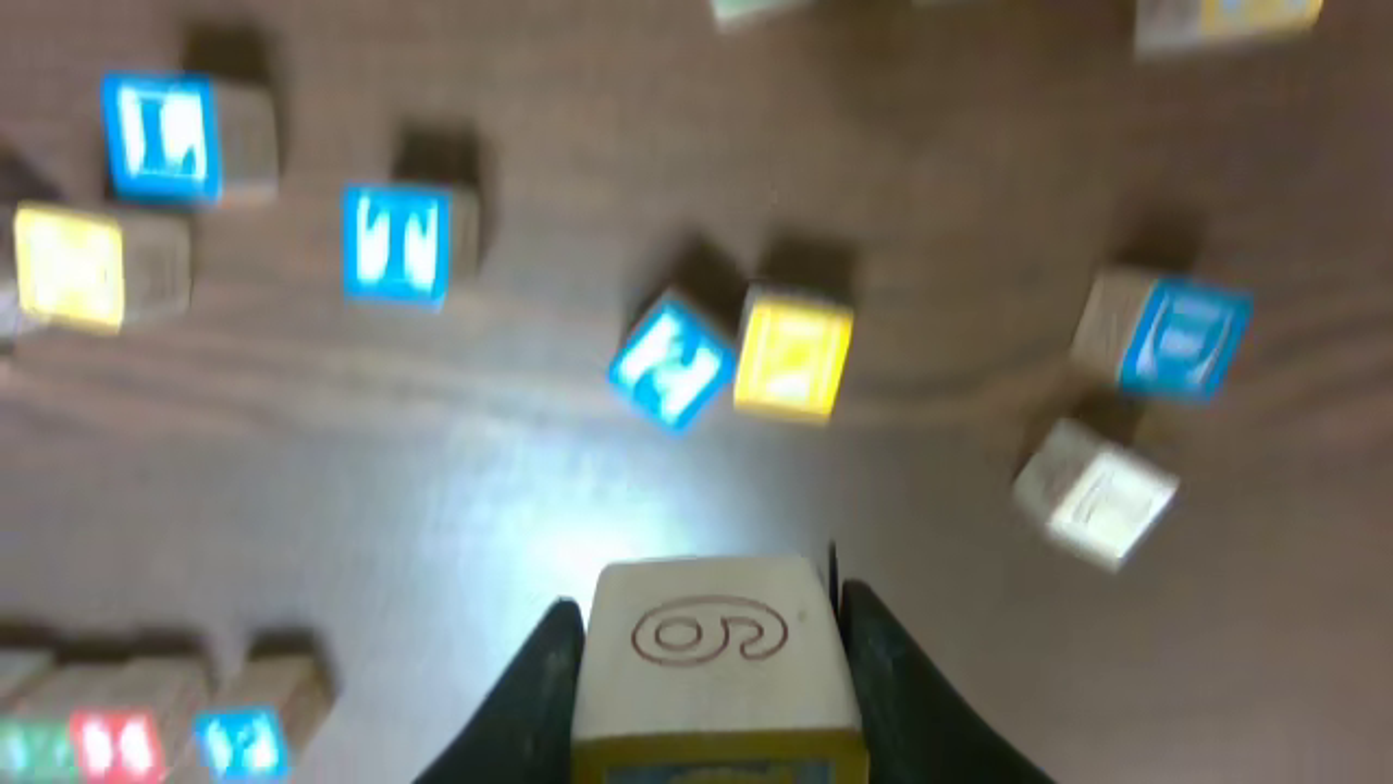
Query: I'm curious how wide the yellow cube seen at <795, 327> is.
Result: 3.0 cm.
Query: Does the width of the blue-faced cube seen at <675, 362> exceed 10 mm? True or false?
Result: True.
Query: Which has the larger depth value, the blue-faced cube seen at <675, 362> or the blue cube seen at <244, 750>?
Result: The blue cube.
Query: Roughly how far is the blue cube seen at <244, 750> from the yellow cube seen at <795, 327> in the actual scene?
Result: 25.5 cm.
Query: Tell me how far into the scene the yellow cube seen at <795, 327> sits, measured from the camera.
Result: 20.7 cm.
